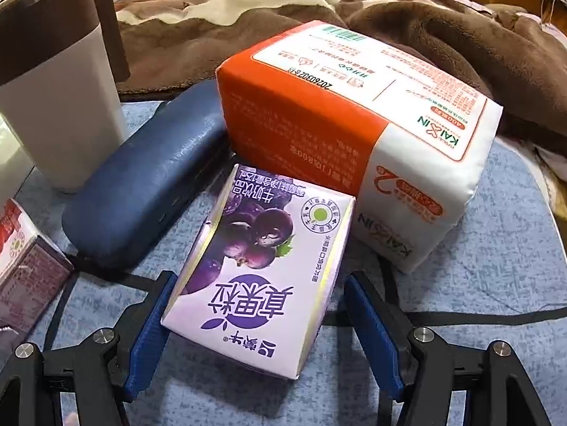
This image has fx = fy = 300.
Edge to edge, the purple carton near (x=251, y=292) spans 5 centimetres.
From the lens, the purple carton near (x=251, y=292) is about 9 centimetres away.
